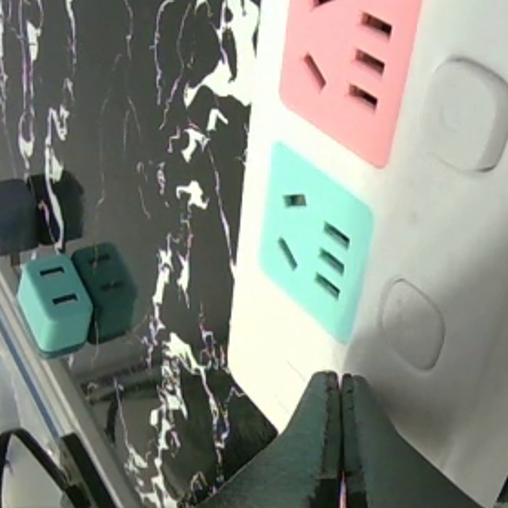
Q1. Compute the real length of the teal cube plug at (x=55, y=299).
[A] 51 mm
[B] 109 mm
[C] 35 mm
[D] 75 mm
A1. A

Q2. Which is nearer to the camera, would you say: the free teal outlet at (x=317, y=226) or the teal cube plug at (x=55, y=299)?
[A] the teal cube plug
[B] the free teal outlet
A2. B

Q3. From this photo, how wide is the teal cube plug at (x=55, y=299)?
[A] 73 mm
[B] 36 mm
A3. B

